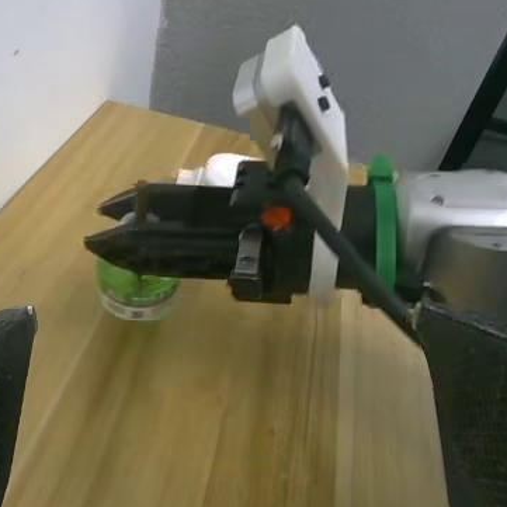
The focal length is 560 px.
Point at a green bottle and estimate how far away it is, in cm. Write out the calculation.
Location: (136, 291)
Edges: (98, 286), (171, 304)
Apparent span = sqrt((171 - 98)^2 + (304 - 286)^2) = 75 px
Real span: about 4.0 cm
Depth = focal length * real span / apparent span = 560 * 4.0 / 75 = 29.9 cm
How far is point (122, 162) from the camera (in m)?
0.42
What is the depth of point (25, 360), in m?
0.10
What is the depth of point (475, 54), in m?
0.59
